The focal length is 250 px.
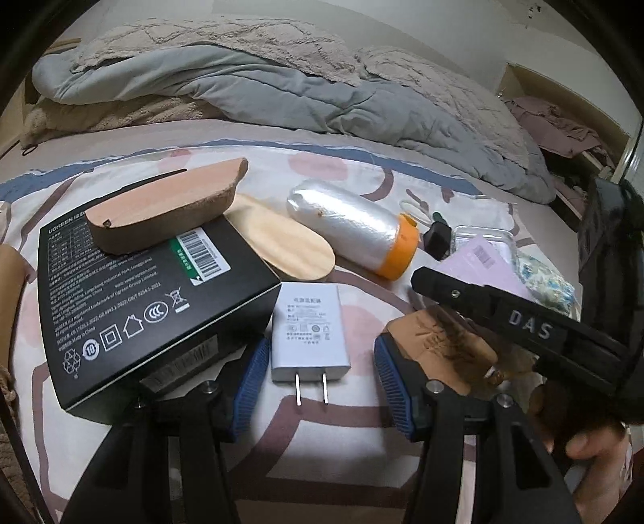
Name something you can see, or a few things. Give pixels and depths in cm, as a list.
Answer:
- white power adapter (310,331): 10.9 cm
- black box (133,306): 6.7 cm
- patterned cloth (354,419): 10.3 cm

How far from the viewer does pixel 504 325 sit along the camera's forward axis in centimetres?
7.5

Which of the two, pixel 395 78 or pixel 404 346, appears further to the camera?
pixel 395 78

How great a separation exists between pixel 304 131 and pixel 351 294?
381 mm

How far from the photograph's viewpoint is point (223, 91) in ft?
1.070

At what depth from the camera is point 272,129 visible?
37.7cm

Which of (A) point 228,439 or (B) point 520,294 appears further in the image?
(B) point 520,294

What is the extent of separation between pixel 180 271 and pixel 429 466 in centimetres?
9.9

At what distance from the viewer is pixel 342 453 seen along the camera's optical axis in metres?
0.091

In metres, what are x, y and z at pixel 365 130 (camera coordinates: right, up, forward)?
(0.096, 0.305, 0.447)

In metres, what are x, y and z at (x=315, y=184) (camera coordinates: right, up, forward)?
(-0.002, 0.060, 0.155)

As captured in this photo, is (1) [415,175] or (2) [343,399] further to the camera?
(1) [415,175]

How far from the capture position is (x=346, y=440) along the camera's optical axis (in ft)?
0.313

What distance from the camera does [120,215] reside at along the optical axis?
0.069 m

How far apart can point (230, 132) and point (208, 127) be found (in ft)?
0.171

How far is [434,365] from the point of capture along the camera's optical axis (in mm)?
123

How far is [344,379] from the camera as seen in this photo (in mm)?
117

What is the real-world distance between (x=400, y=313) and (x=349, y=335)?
0.142ft
